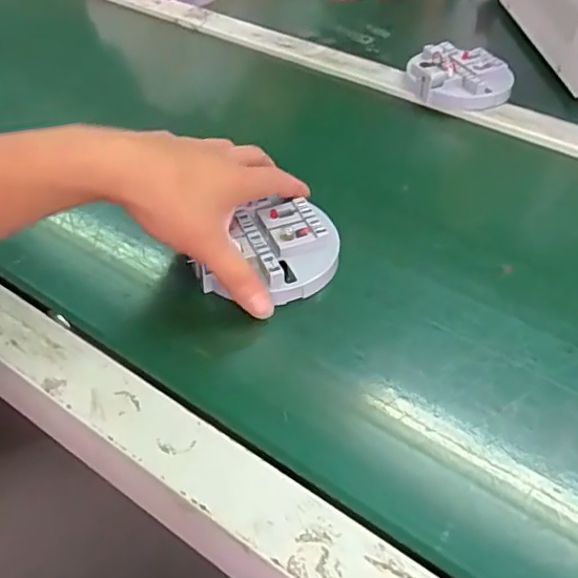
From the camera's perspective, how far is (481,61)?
60.8 cm

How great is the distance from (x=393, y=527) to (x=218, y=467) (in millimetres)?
92

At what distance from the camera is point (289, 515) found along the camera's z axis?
29.0 cm

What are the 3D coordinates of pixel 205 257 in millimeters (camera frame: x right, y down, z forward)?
(-51, -19, 367)

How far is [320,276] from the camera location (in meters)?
0.402

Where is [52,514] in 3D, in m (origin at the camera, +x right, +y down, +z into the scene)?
(-0.409, 0.389, 1.040)

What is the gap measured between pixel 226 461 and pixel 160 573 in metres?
0.804

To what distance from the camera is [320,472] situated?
313 millimetres

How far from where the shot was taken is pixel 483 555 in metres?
0.285

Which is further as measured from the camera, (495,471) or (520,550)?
(495,471)

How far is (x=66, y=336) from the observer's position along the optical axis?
0.367 meters

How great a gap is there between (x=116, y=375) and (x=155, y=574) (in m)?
0.783

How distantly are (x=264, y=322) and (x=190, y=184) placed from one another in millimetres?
98

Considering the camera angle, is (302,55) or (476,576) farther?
(302,55)

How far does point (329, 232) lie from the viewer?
421 millimetres

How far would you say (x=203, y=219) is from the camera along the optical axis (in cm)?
36.2

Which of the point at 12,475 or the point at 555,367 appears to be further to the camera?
the point at 12,475

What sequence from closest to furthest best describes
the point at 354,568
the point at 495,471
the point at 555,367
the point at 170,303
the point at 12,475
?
the point at 354,568
the point at 495,471
the point at 555,367
the point at 170,303
the point at 12,475

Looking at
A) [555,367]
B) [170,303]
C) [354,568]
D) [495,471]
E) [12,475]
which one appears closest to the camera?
[354,568]

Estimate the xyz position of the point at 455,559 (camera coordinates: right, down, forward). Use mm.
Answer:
(78, 127, 284)

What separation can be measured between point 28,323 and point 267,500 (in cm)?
18.7

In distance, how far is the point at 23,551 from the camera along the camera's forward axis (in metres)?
1.008

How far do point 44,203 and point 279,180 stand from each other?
159mm
